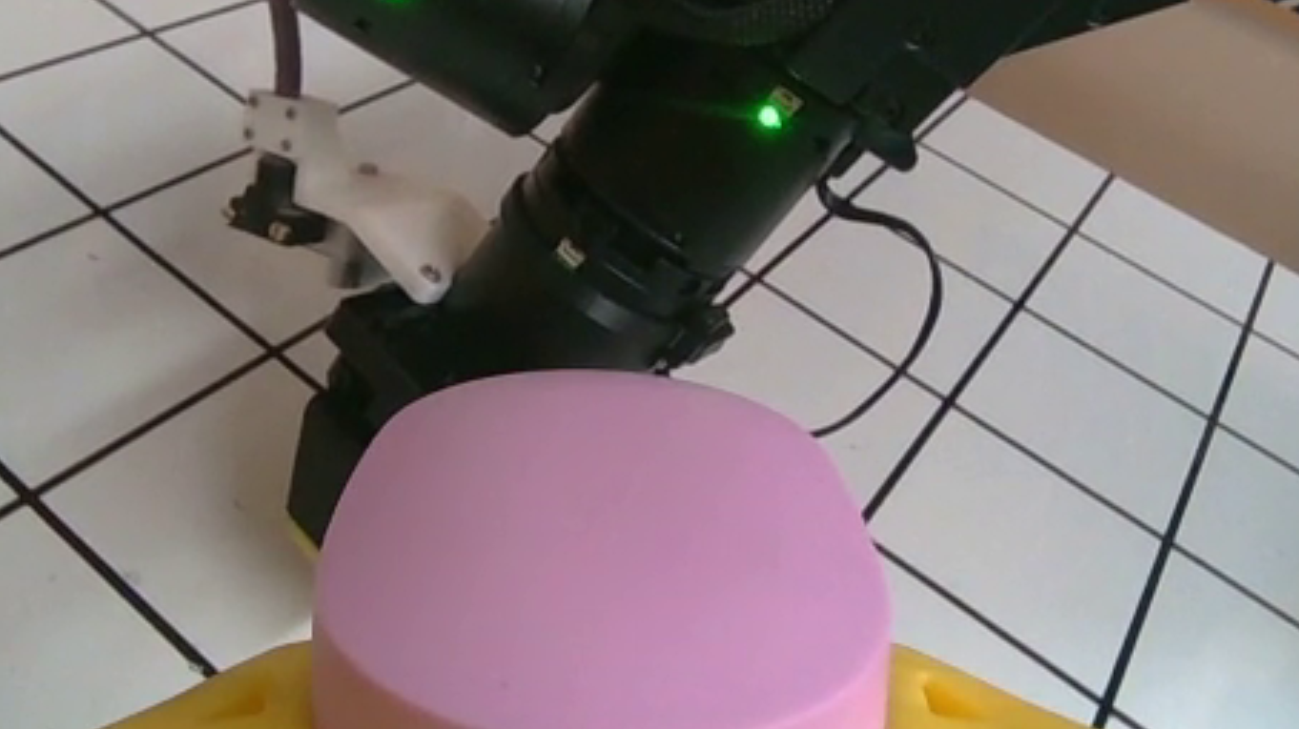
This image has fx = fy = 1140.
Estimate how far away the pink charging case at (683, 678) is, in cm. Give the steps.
Physical span ≈ 3.5 cm
Edges: (313, 678), (888, 678)
Apparent span = 888 - 313 = 575 px
Distance = focal length · physical span / apparent span = 1140 · 3.5 / 575 = 6.9 cm
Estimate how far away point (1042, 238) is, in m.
0.61
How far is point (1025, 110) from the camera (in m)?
0.77
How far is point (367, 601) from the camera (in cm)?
7.0
